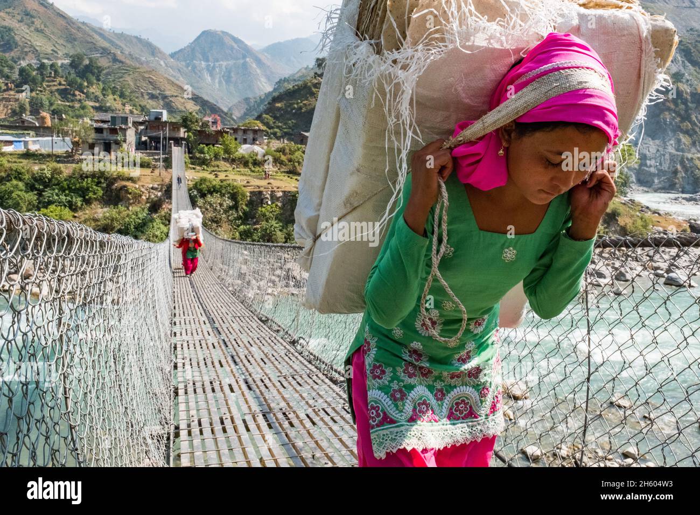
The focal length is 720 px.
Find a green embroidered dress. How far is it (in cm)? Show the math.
Position in the image: (480, 280)
Endpoints: (372, 449), (567, 192)
Size in the image = √((567 - 372)² + (449 - 192)²) = 323 px
True size ≈ 73.8 cm
Distance from the camera = focal length · true size / size in the image = 720 · 73.8 / 323 = 164.5 cm
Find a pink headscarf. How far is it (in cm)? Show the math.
Position in the image: (553, 109)
Endpoints: (457, 175), (600, 58)
Size in the image = √((600 - 457)² + (175 - 58)²) = 185 px
True size ≈ 37.6 cm
Distance from the camera = focal length · true size / size in the image = 720 · 37.6 / 185 = 146.3 cm
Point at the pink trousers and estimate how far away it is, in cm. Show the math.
Position in the image: (413, 454)
Endpoints: (352, 407), (487, 466)
Size in the image = √((487 - 352)² + (466 - 407)²) = 147 px
True size ≈ 34.7 cm
Distance from the camera = focal length · true size / size in the image = 720 · 34.7 / 147 = 170.0 cm
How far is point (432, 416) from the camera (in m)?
1.66
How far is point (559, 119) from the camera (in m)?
1.39
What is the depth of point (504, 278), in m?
1.62
